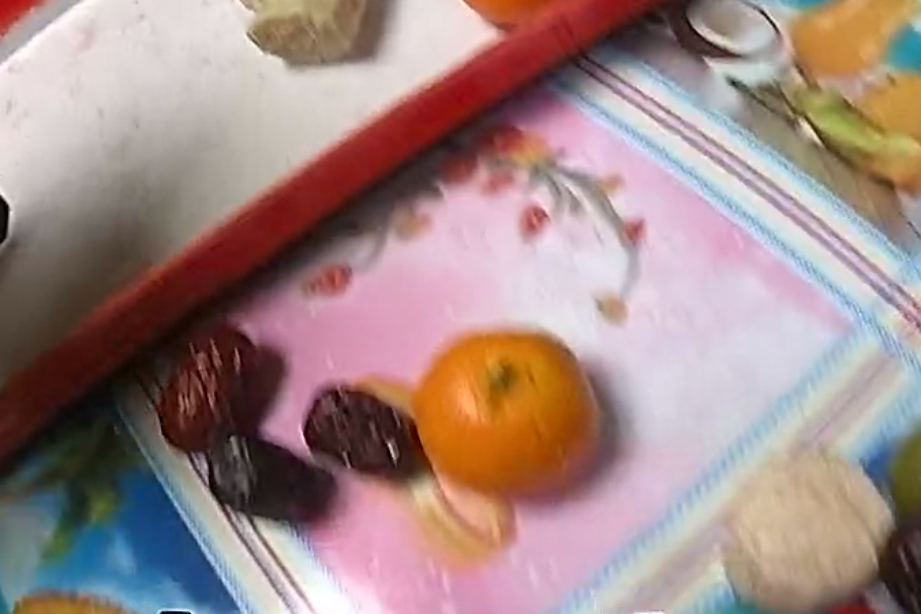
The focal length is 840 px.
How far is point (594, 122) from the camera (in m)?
0.213
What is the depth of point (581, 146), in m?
0.211
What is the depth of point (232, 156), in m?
0.241
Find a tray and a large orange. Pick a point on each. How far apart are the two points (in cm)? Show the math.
Tray: at (161, 154), depth ≈ 25.1 cm
Large orange: at (509, 414), depth ≈ 15.7 cm
Difference in the image plane ≈ 12.7 cm
Depth difference = 25.1 - 15.7 = 9.4 cm
Distance = √(difference in the image plane² + depth difference²) = √(12.7² + 9.4²) = 15.8 cm
